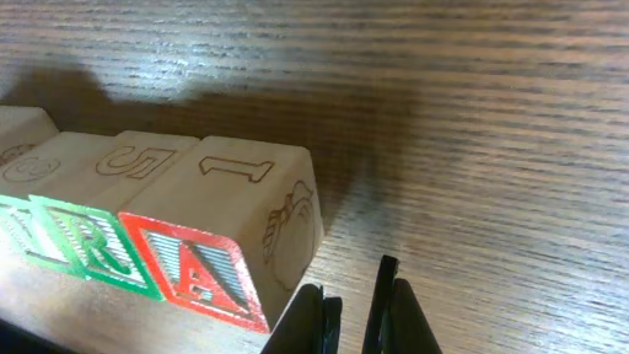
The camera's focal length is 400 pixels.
Depth-wise, of the spot at (172, 267) and the spot at (47, 139), the nearer is the spot at (172, 267).
Seen from the camera, the spot at (377, 212) lies at a depth of ninety-five millimetres.
Of the spot at (420, 123) and the spot at (172, 122), the shallower in depth is the spot at (420, 123).
The spot at (81, 170) has a depth from the camera of one hundred one millimetres.
